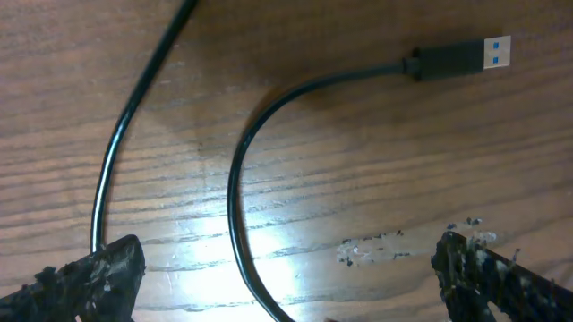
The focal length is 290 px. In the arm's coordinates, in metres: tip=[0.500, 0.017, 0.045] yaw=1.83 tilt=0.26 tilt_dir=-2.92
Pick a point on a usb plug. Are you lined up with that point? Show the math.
Usb plug: at (457, 56)
Spot straight below the gripper: (283, 212)
Error right in the picture ≈ 0.073 m
Error up in the picture ≈ 0.074 m
Picture right, in the arm's axes = (cos(yaw), sin(yaw)) = (cos(1.83), sin(1.83)) = (-0.256, 0.967)
Picture up, in the arm's axes = (-sin(yaw), cos(yaw)) = (-0.967, -0.256)
Move = error right × picture right + error up × picture up = 0.073 × (-0.256, 0.967) + 0.074 × (-0.967, -0.256) = (-0.090, 0.052) m
Goal = tip + move = (0.500, 0.017) + (-0.090, 0.052) = (0.410, 0.069) m
Distance to move = √((-0.090)² + 0.052²) = 0.104 m
Lined up (within 0.02 m)? 0.104 ≥ 0.02, so no
